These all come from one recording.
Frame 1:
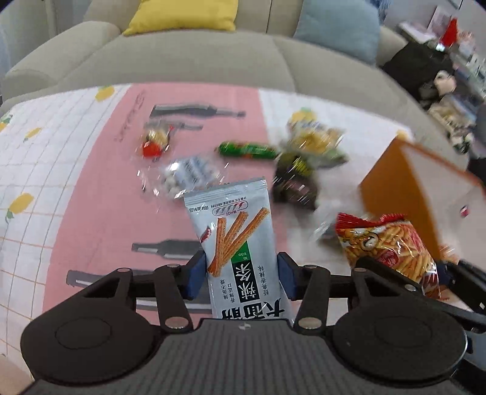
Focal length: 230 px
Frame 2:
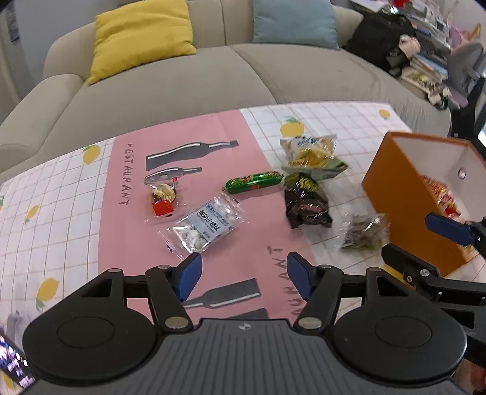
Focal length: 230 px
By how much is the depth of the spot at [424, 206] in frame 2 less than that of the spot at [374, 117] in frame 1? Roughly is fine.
31 centimeters
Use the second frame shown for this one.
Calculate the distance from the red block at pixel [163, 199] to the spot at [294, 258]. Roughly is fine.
23 centimeters
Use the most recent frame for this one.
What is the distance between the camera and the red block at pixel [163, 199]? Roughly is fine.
30 centimeters
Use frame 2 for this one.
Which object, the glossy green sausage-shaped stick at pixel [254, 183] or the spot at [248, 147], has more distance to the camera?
The spot at [248, 147]
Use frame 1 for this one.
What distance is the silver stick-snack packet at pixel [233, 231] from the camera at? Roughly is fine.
14 centimeters
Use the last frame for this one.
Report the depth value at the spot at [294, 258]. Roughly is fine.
13 centimeters
